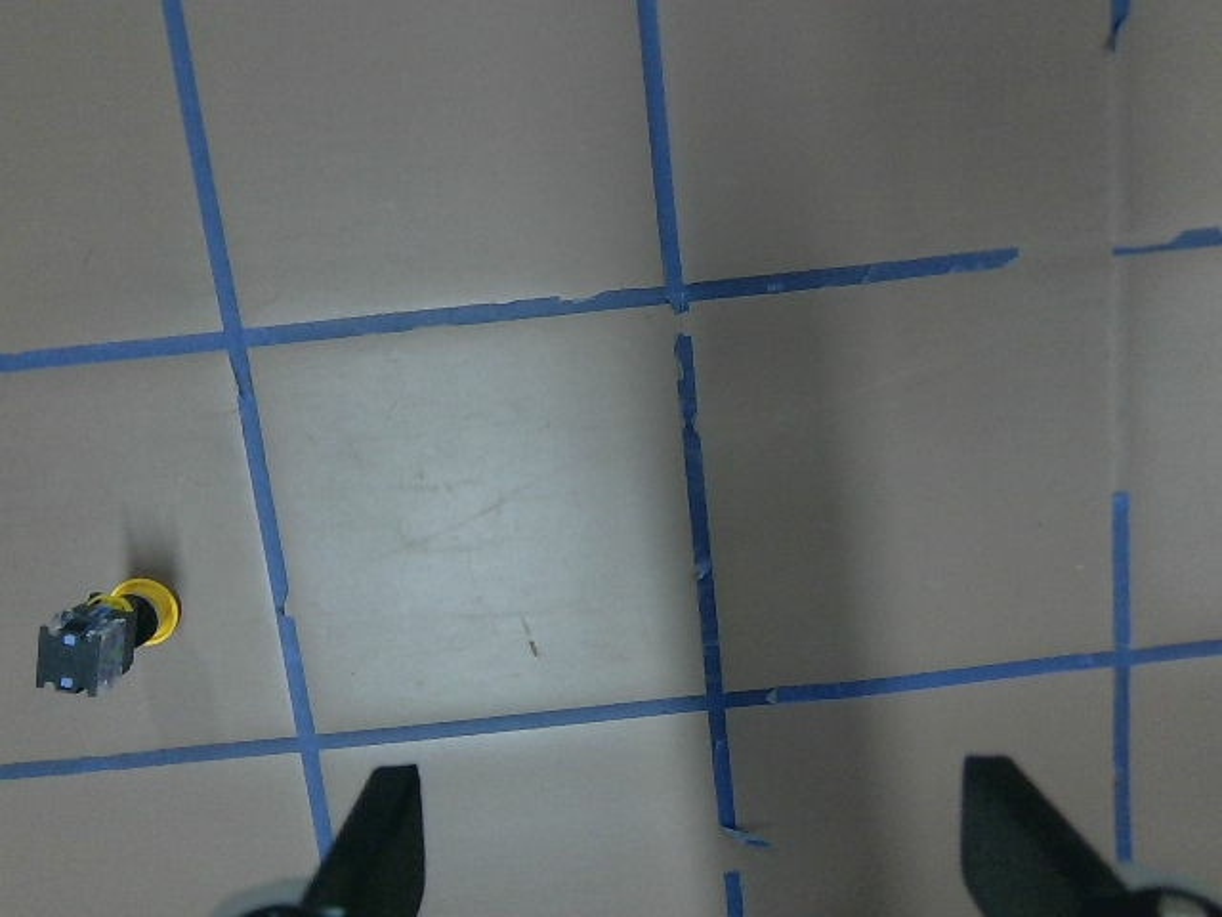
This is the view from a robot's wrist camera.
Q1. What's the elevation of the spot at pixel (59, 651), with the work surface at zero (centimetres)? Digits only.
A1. 7.8

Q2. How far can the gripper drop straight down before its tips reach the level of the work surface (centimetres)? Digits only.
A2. 34.2

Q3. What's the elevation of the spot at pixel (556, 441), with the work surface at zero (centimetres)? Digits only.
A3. 0.0

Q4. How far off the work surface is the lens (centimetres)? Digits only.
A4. 48.9

